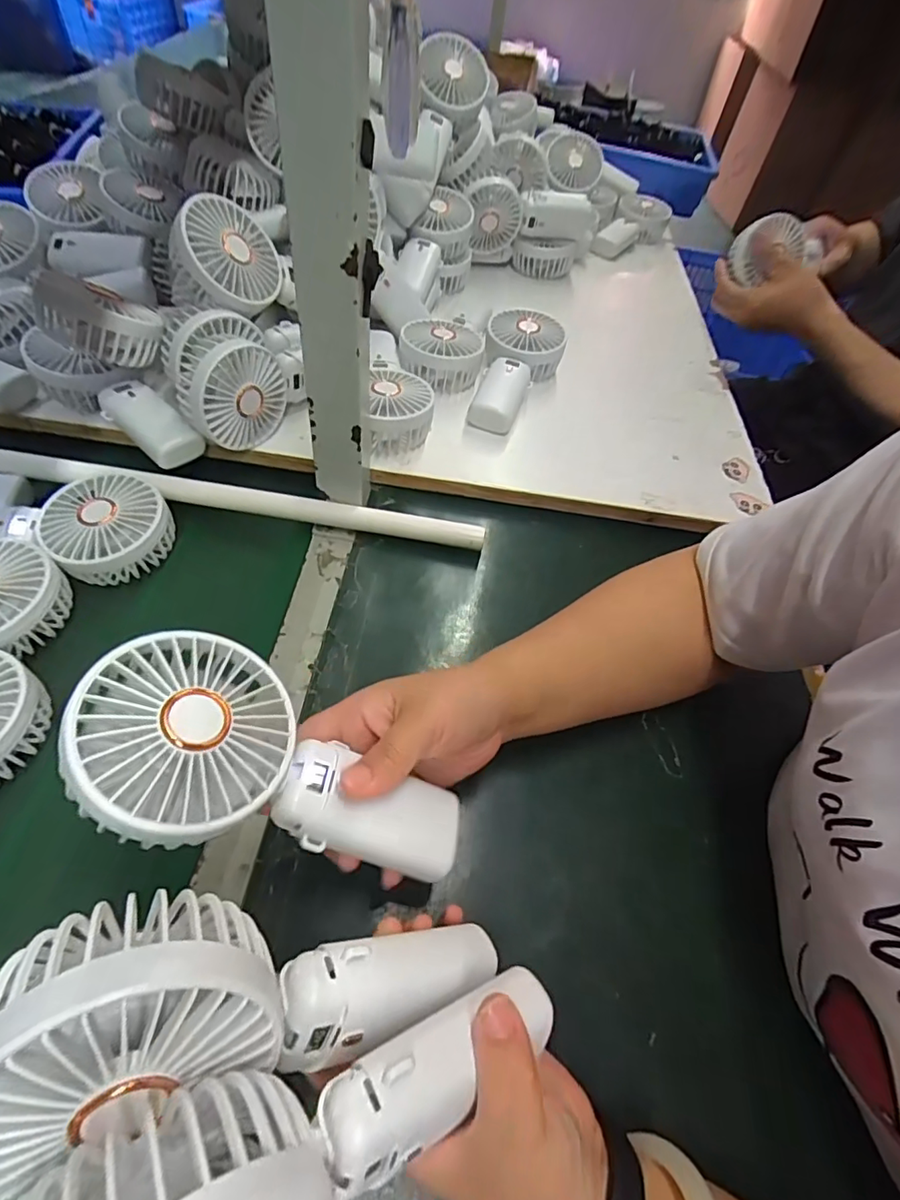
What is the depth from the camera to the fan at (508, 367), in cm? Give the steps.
Edges: (531, 310), (504, 436)
True span across the view ≈ 13.8 cm
Apparent span = √((531 - 504)² + (436 - 310)²) = 129 px
Focal length ≈ 540 px
Distance from the camera = focal length · true span / apparent span = 540 · 13.8 / 129 = 57.8 cm
